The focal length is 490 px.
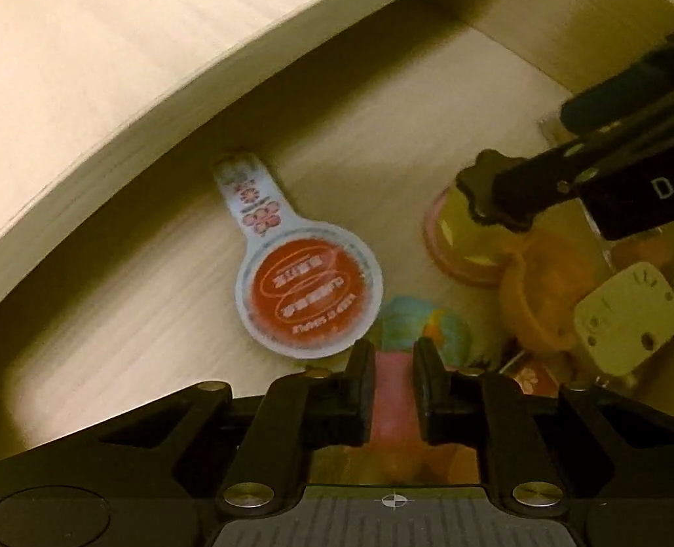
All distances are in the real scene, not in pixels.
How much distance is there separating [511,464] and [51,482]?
0.237ft

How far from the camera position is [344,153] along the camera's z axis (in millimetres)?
235

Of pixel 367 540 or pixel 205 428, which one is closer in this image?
pixel 367 540

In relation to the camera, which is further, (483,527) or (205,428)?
(205,428)

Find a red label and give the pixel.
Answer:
[306,294]

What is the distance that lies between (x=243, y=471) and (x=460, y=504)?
33mm

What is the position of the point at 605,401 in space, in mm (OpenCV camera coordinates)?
(52, 26, 83)

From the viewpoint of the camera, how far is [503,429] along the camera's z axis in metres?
0.079

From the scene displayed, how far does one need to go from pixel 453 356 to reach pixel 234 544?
16.2 centimetres

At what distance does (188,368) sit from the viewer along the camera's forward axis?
197 millimetres

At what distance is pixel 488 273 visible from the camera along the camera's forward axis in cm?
20.8

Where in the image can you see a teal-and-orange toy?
(424, 326)

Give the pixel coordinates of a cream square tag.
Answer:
[630, 322]

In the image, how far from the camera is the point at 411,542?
0.054 metres

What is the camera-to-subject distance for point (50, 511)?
2.13 inches

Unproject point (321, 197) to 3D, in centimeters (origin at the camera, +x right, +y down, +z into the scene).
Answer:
(-0.7, -3.6, 22.6)

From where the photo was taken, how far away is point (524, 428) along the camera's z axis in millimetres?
78

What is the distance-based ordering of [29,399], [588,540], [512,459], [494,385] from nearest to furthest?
[588,540], [512,459], [494,385], [29,399]

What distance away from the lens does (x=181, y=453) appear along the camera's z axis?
0.073m

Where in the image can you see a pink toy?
[391, 394]

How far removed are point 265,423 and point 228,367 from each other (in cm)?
11.8
